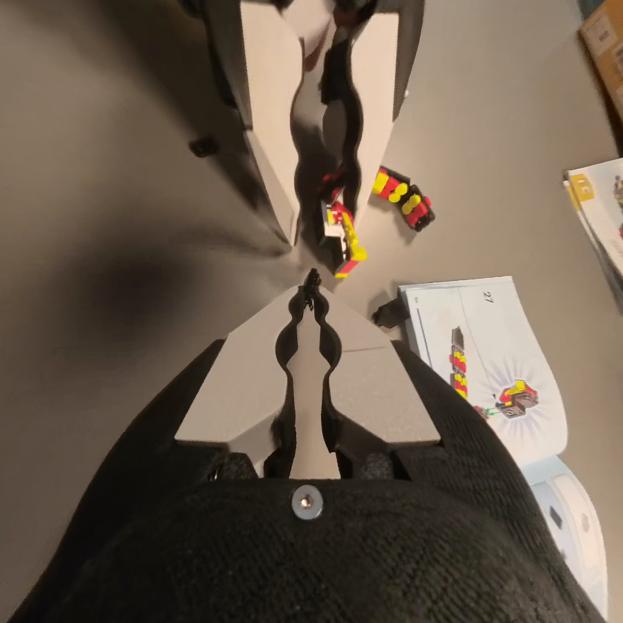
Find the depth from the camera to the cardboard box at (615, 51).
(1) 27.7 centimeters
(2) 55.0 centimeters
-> 1
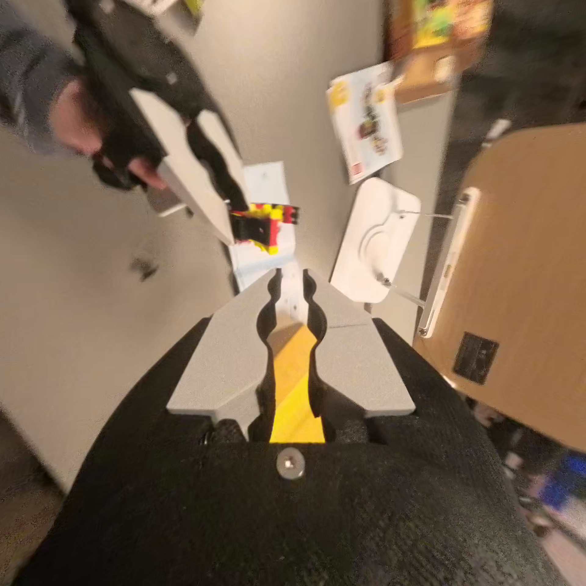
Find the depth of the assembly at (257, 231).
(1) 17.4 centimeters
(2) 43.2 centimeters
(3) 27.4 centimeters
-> 1
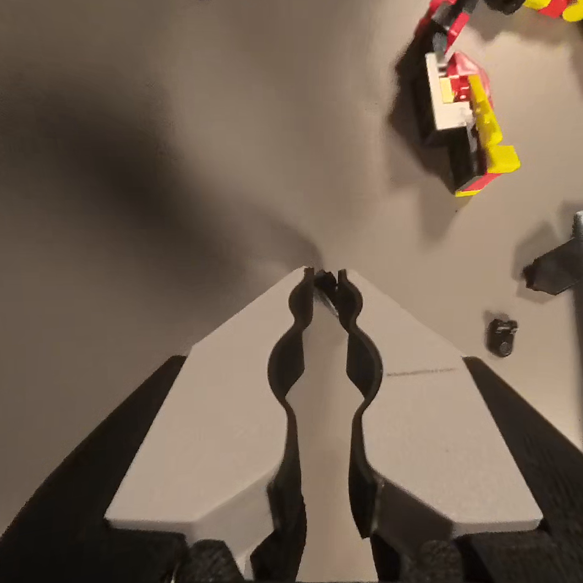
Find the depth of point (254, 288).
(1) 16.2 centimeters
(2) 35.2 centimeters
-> 1
